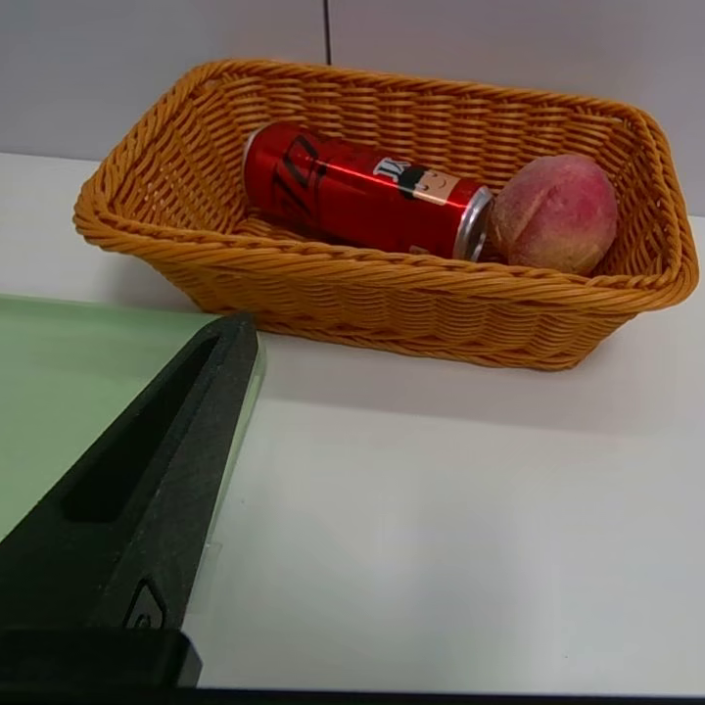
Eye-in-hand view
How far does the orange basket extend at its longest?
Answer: 29.7 centimeters
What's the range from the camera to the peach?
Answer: 34.2 centimeters
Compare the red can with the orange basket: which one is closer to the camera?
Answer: the orange basket
